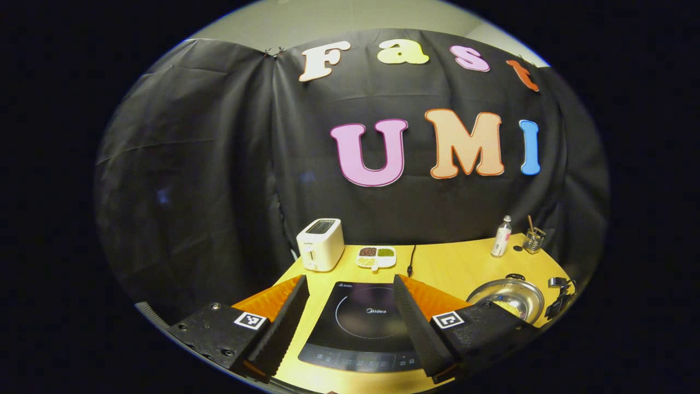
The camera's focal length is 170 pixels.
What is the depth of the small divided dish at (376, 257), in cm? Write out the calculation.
True span ≈ 15.3 cm
Edge pixels: (356, 258), (396, 258)
Span in the image = 396 - 356 = 40 px
Depth = focal length × true span / span in the image = 170 × 15.3 / 40 = 65.0 cm
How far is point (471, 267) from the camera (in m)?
0.470
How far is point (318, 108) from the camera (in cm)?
68.2
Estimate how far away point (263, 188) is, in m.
0.765
